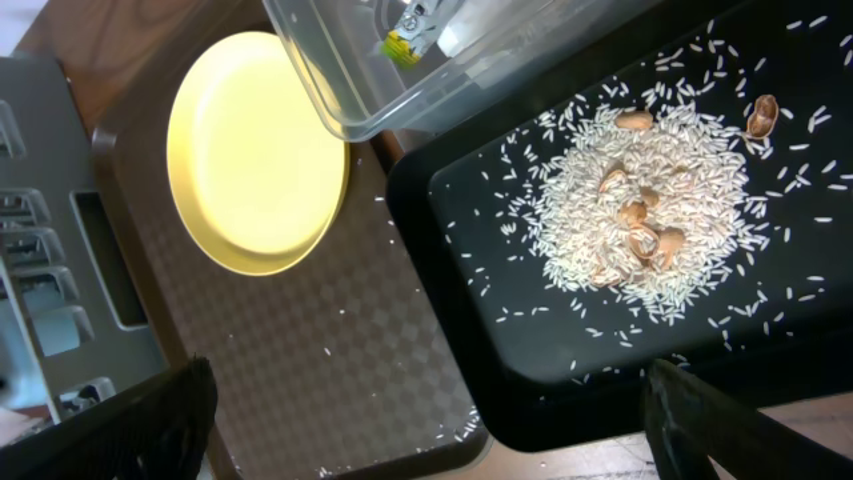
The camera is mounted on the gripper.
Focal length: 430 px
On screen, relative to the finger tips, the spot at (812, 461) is lower.
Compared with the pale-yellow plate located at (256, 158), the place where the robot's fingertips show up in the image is lower.
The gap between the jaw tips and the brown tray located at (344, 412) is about 277 millimetres.
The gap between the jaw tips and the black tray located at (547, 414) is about 205 millimetres.
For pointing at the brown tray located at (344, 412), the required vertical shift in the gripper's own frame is down.
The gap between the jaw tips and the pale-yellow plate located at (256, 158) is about 306 millimetres.
